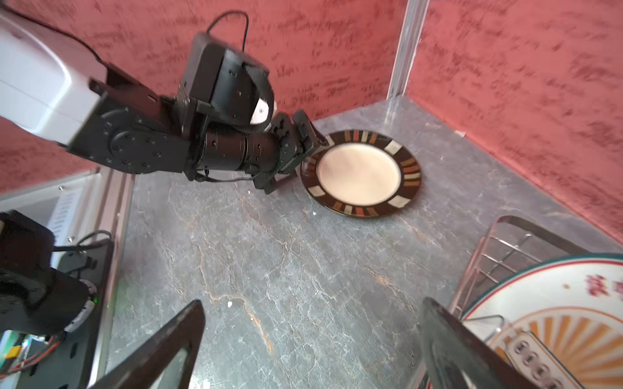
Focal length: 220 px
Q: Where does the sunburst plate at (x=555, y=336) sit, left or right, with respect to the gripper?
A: right
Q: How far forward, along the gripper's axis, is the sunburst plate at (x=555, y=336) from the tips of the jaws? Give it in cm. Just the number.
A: 4.1
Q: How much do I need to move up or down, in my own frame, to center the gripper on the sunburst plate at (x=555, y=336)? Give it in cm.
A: 8.7 down
